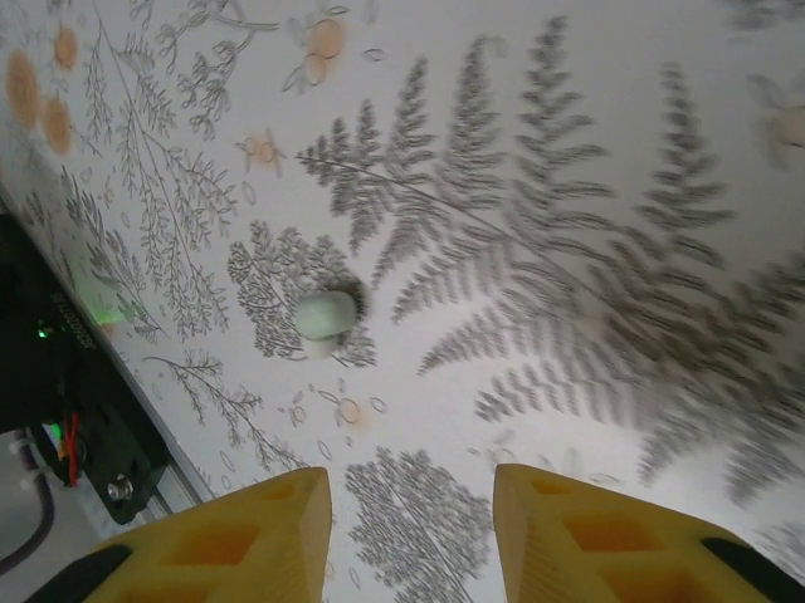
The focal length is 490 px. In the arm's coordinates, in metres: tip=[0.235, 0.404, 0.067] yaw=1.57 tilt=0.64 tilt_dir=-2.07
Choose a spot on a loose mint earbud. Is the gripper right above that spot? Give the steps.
Loose mint earbud: pixel (325, 314)
Going straight down, the gripper lands at: (514, 403)
Gap right in the image ≈ -0.058 m
Gap up in the image ≈ 0.022 m
Image right, in the arm's axes = (cos(yaw), sin(yaw)) = (cos(1.57), sin(1.57)) = (0.001, 1.000)
Image up, in the arm's axes = (-sin(yaw), cos(yaw)) = (-1.000, 0.001)
Move = gap right · image right + gap up · image up = -0.058 · (0.001, 1.000) + 0.022 · (-1.000, 0.001) = (-0.022, -0.058) m
New position = tip + move = (0.235, 0.404) + (-0.022, -0.058) = (0.213, 0.346) m
Distance to move = √((-0.022)² + (-0.058)²) = 0.062 m
Lined up (within 0.02 m)? 0.062 ≥ 0.02, so no
